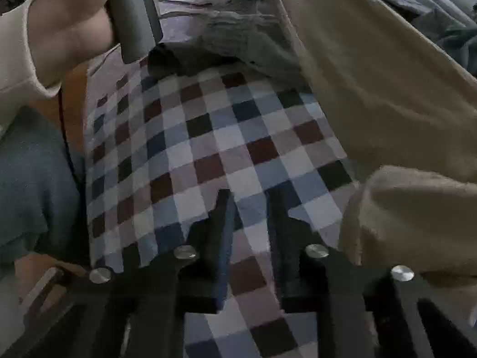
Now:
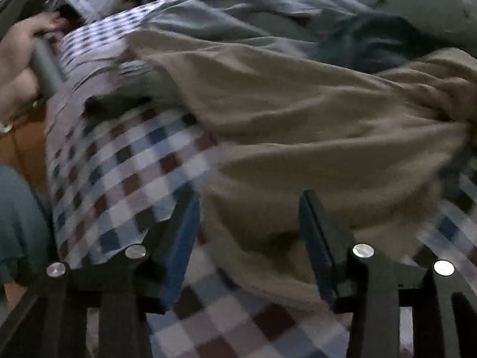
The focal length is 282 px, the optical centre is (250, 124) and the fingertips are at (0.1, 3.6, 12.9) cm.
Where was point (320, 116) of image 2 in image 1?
[457, 138]
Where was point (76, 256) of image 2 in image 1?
[116, 241]
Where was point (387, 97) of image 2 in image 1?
out of view
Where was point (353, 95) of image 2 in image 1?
out of view
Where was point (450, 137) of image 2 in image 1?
out of view
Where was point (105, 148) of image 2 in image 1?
[173, 111]
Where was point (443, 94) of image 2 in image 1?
out of view
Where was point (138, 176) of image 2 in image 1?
[218, 160]
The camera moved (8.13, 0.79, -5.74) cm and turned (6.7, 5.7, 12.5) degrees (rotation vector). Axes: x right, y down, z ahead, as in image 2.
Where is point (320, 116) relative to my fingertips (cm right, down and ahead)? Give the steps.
In image 1: (457, 138)
Lens distortion: too large to triangulate
Depth by eye ≈ 26.1 cm
Right of the camera = (x − centre x) × depth ÷ focal length = (320 − 250) × 26.1 ÷ 282 = 6.5 cm
Down from the camera = (y − centre y) × depth ÷ focal length = (116 − 124) × 26.1 ÷ 282 = -0.7 cm
From the fingertips = (right, down, depth) − fingertips = (6.5, -0.7, 26.1) − (0.1, 3.6, 12.9) = (6.4, -4.3, 13.2) cm
Is that point where the fingertips would close? no
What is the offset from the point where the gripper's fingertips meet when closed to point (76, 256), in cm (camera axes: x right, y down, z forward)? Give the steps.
In image 1: (116, 241)
Lens distortion: too large to triangulate
Depth by eye ≈ 23.8 cm
Right of the camera ≈ -18.8 cm
Down from the camera ≈ 14.4 cm
From the fingertips = (right, down, depth) − fingertips = (-18.8, 14.4, 23.8) − (0.1, 3.6, 12.9) = (-18.9, 10.8, 10.9) cm
Is that point where the fingertips would close? no
